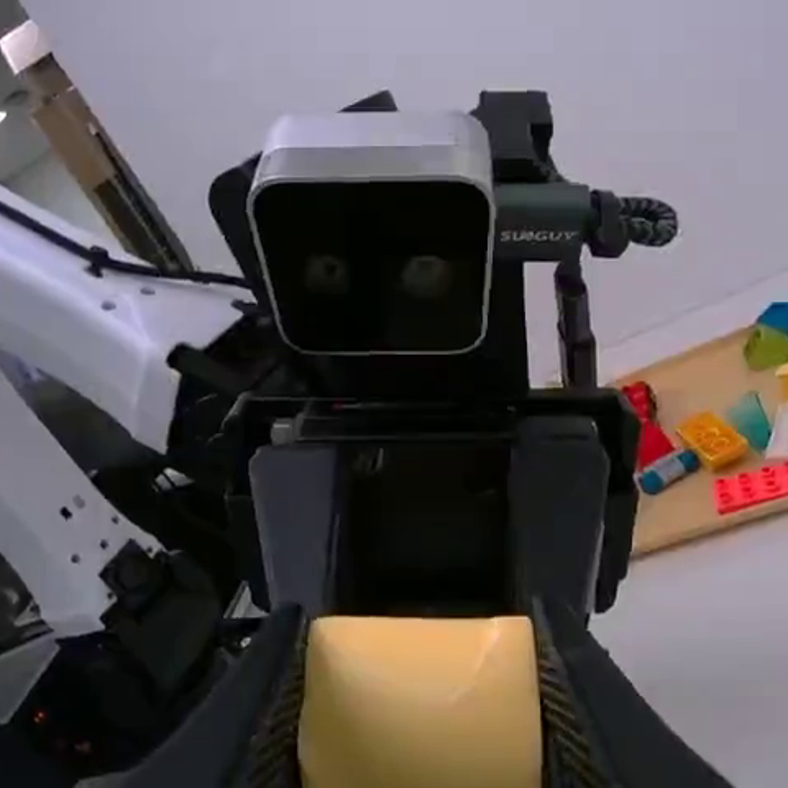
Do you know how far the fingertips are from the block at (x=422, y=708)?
1.2cm.

